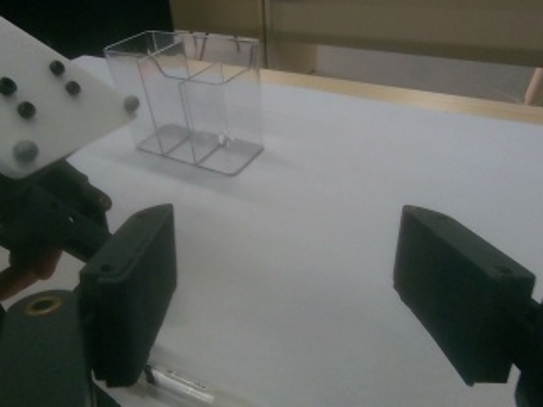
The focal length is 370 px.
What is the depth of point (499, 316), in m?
0.067
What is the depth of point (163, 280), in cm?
8.7
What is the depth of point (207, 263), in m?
0.254
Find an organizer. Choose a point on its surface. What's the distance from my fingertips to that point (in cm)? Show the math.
Where the fingertips would meet: pixel (281, 225), depth ≈ 11.2 cm
Organizer: pixel (190, 97), depth ≈ 29.7 cm
Forward = object depth - fingertip depth = 29.7 - 11.2 = 18.5 cm
Right of the fingertips ≈ -5.8 cm
Down from the fingertips ≈ -9.2 cm
Distance = √(forward² + right² + down²) = √(18.5² + (-5.8)² + (-9.2)²) = 21.5 cm
